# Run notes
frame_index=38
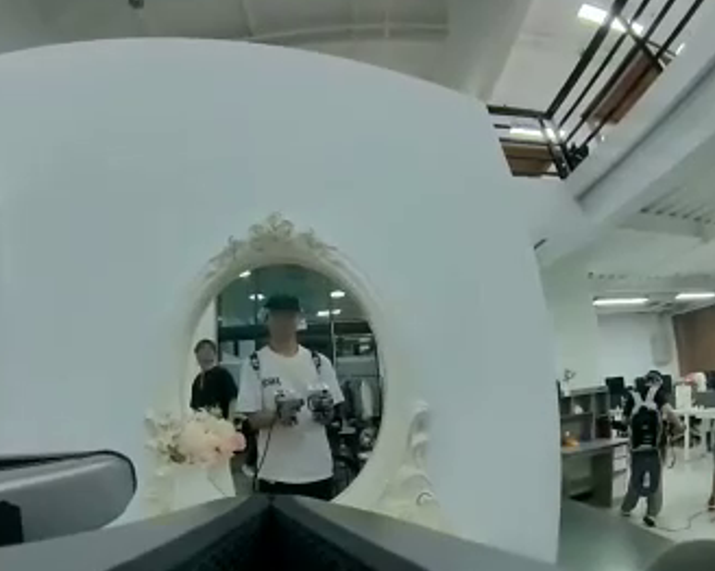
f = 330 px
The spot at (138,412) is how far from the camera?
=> 60.1 cm
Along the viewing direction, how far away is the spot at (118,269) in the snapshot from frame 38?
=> 71.0 cm
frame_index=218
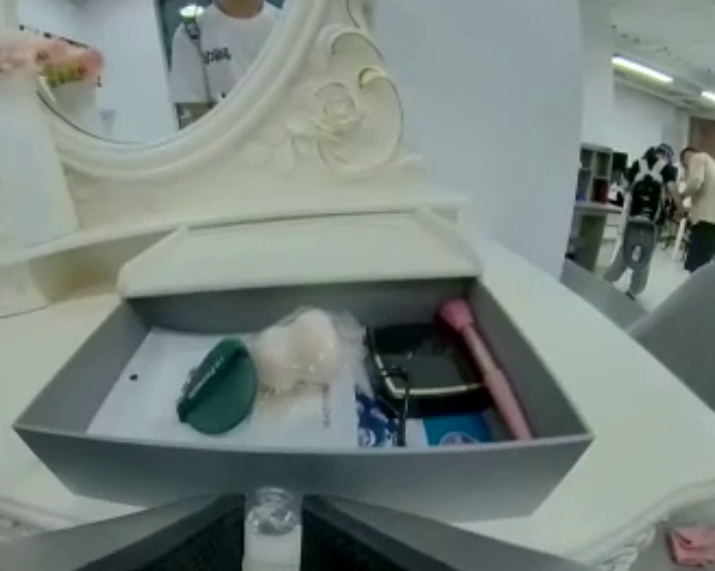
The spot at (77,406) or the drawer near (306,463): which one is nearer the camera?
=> The drawer near (306,463)
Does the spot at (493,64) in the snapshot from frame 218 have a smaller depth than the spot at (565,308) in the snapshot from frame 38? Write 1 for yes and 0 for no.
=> 1
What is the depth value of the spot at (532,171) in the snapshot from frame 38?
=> 300.3 cm
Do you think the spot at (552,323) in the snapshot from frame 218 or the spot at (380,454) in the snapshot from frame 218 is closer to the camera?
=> The spot at (380,454) in the snapshot from frame 218
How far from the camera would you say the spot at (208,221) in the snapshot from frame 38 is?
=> 75.1 cm
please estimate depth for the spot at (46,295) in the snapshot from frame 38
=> 68.2 cm
